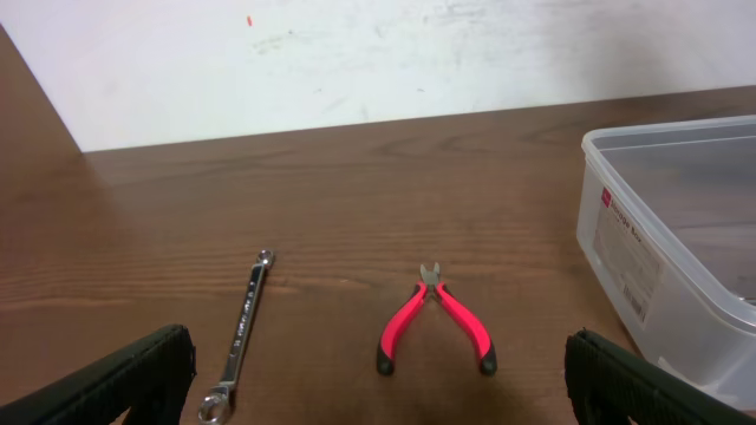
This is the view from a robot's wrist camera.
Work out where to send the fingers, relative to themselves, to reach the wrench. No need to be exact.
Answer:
The wrench is 4 inches to the left, 6 inches down and 4 inches forward.
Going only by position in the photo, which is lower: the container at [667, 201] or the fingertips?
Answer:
The fingertips are lower in the photo.
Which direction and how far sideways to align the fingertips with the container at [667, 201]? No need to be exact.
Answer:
Around 10 inches to the right.
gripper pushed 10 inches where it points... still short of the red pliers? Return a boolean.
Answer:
False
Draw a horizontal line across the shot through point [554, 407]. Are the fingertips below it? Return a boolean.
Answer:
False.
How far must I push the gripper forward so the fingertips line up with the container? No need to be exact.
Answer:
The container is 9 inches ahead.
